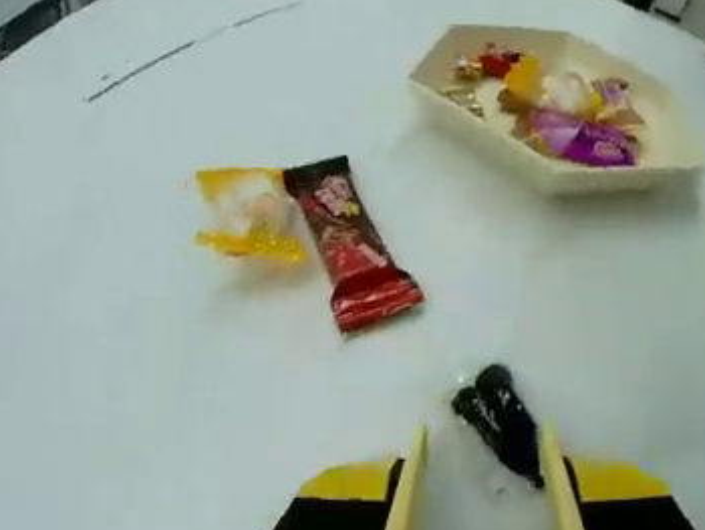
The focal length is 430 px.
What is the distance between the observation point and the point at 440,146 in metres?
0.25

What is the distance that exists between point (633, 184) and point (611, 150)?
2.9 centimetres

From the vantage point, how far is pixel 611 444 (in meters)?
0.13

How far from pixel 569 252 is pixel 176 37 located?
1.525 feet

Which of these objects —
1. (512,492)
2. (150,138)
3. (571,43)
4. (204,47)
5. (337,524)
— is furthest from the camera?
(204,47)

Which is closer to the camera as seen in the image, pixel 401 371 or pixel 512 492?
pixel 512 492

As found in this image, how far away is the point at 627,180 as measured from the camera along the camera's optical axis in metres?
0.19

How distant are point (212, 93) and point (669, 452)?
0.37 metres

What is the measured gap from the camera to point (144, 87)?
33.6cm

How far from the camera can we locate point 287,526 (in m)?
0.08

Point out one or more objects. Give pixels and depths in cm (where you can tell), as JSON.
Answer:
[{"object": "small dark wrapped candy", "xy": [500, 414], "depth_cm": 13.6}, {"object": "red packet", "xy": [351, 244], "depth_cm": 18.6}, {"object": "yellow wrapped sweet", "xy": [250, 212], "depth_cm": 19.7}, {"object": "white table", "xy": [61, 345]}]

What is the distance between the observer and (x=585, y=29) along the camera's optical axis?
0.41 metres

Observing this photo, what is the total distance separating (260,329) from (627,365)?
159 mm

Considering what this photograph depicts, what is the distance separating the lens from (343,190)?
0.21 m

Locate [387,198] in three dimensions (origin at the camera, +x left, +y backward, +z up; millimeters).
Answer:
(-18, -221, 35)

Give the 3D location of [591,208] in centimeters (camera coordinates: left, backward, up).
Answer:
(-13.2, -21.0, 3.3)

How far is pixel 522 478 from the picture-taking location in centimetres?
13.0

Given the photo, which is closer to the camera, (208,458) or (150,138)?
(208,458)
